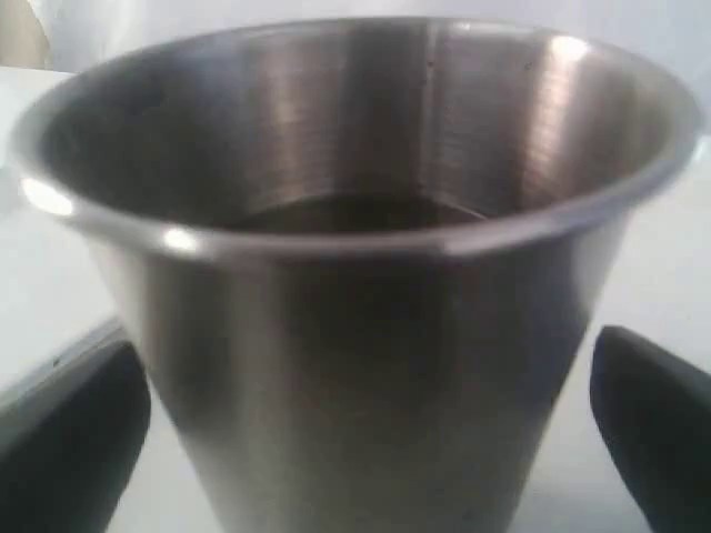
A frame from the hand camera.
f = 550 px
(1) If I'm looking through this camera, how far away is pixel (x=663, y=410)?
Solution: about 95 millimetres
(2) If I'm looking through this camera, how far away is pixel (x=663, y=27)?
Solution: about 407 millimetres
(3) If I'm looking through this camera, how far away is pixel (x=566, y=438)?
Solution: about 170 millimetres
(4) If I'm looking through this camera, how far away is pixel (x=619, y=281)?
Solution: about 242 millimetres
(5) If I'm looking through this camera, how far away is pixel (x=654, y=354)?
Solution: about 100 millimetres
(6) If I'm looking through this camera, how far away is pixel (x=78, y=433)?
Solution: about 95 millimetres
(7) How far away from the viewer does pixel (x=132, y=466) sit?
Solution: about 114 millimetres
